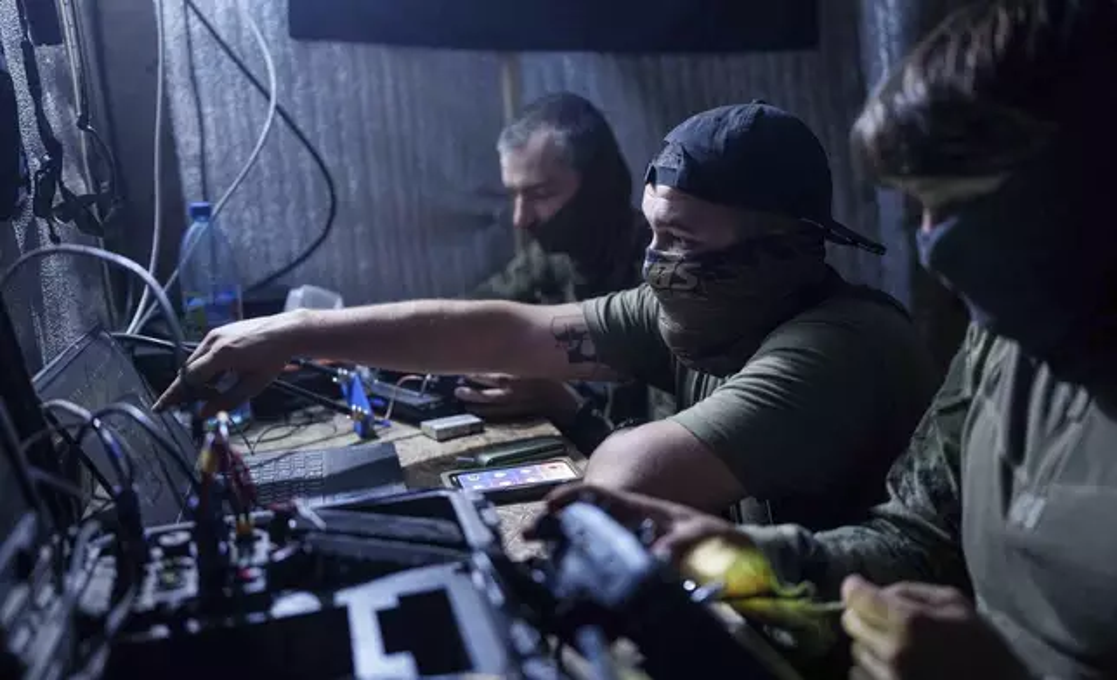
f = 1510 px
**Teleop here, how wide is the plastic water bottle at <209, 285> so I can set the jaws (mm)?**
around 90 mm

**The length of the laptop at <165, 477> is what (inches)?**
around 15.9 in

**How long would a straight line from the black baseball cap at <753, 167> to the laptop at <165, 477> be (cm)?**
around 65.8 cm

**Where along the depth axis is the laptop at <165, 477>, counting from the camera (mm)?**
around 1481 mm

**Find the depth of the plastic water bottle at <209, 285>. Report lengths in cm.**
around 235.9 cm

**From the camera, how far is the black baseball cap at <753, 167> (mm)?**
around 1520 mm

